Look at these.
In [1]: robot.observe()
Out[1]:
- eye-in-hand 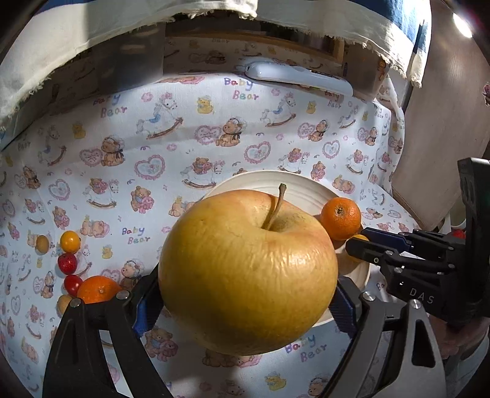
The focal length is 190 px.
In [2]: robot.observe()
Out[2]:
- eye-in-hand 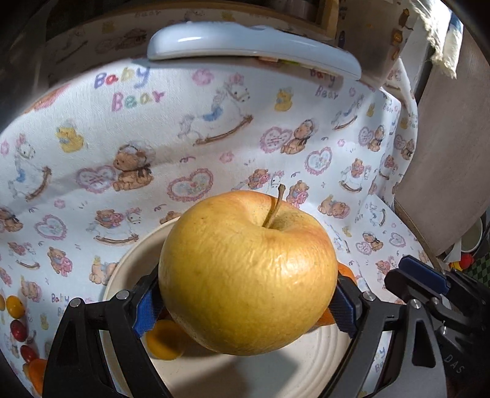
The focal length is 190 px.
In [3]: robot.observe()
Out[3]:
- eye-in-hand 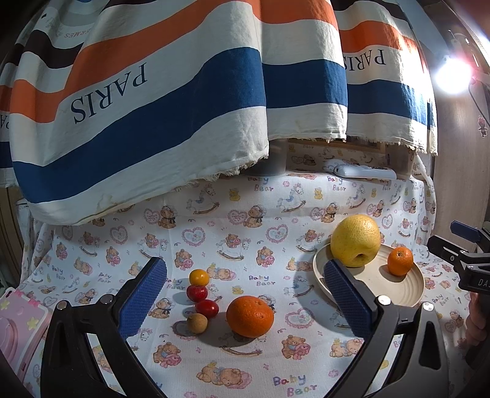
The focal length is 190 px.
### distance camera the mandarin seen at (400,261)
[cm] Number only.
21.2

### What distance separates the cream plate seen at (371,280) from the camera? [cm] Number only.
22.7

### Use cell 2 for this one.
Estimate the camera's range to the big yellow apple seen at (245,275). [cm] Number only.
5.8

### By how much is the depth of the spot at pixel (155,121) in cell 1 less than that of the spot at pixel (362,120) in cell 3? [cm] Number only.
13.8

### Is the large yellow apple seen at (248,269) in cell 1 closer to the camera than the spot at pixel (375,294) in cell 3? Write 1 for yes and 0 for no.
1

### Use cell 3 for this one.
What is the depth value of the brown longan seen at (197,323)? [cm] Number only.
16.7

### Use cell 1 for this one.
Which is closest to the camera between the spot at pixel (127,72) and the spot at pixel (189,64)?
spot at pixel (127,72)

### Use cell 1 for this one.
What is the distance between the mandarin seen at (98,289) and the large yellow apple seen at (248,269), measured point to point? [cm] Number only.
13.8

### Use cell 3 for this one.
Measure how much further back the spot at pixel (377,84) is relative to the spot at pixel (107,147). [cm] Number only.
3.9

